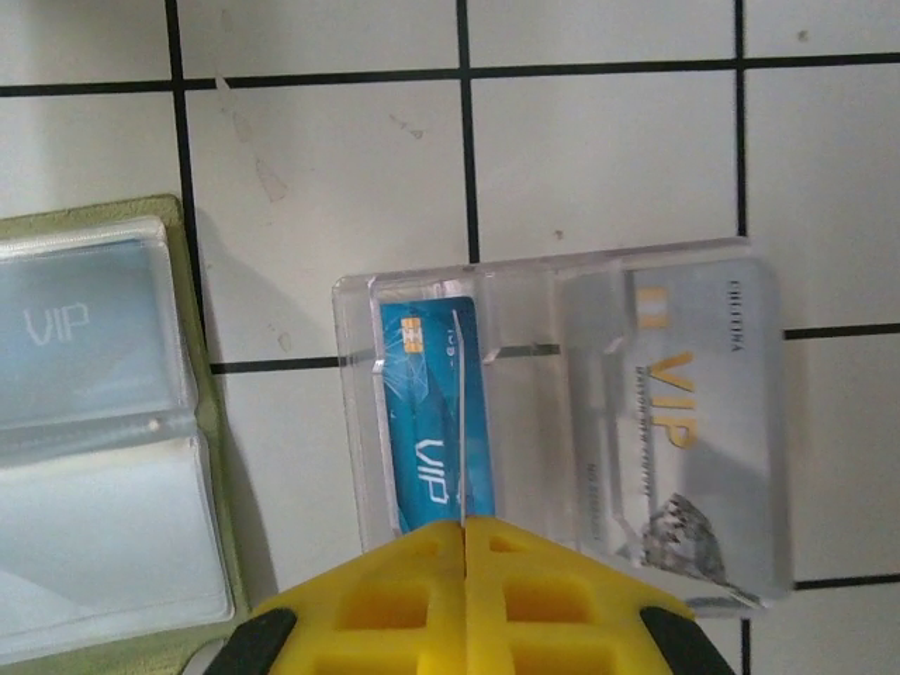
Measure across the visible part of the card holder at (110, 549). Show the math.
True size ≈ 14.3 cm
Edge pixels: (48, 235), (118, 639)
Size in pixels = √((118 − 48)² + (639 − 235)²) = 410 px
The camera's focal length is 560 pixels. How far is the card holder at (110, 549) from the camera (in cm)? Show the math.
Depth = focal length × true size / size in pixels = 560 × 14.3 / 410 = 19.5 cm
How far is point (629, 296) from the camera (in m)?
0.16
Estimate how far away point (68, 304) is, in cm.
18.4
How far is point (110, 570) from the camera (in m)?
0.19
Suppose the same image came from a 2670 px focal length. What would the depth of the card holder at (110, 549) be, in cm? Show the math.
Depth = focal length × true size / size in pixels = 2670 × 14.3 / 410 = 93.1 cm
